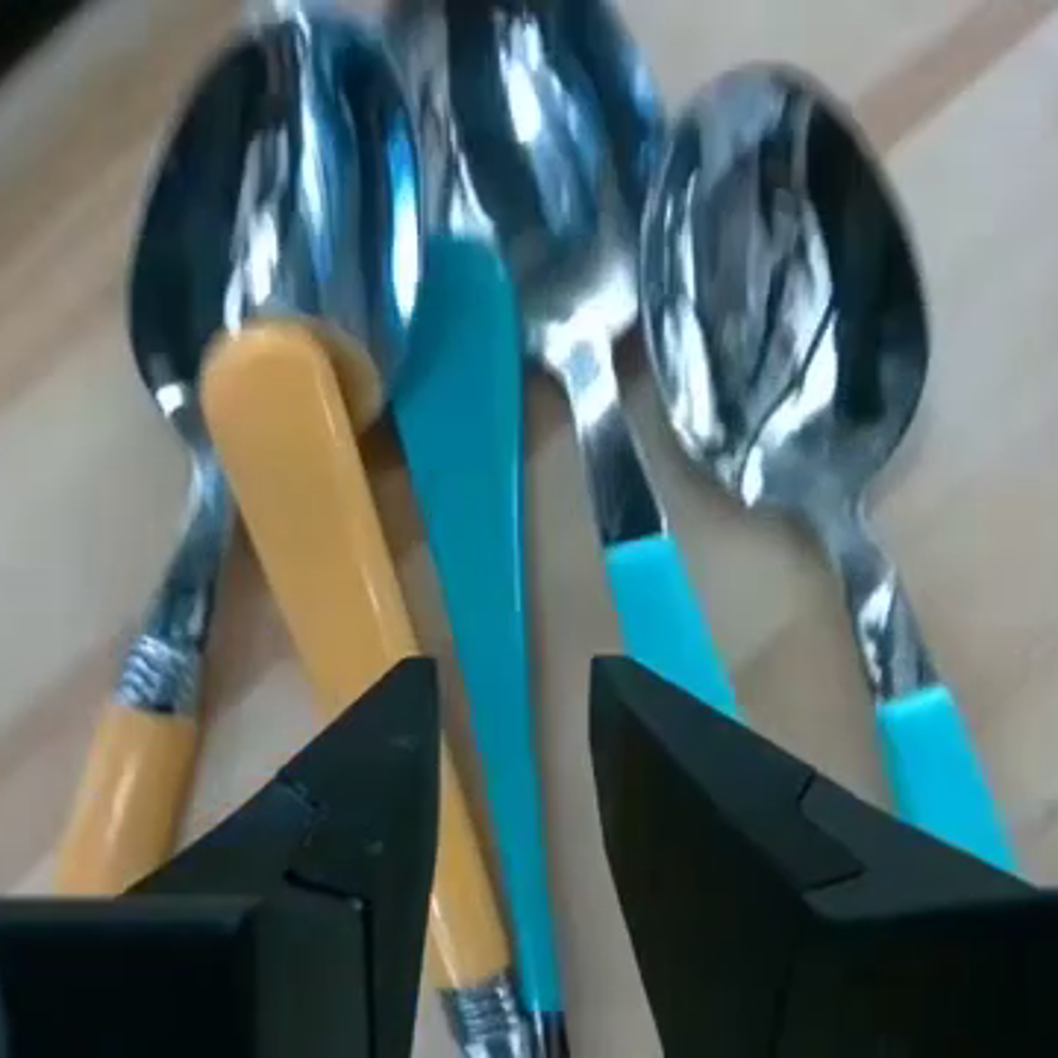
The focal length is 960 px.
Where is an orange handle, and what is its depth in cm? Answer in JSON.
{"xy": [130, 792], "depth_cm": 13.7}
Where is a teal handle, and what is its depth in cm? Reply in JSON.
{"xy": [941, 794], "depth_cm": 12.5}
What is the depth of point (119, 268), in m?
0.14
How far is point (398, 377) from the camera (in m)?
0.13
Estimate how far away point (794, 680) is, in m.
0.13
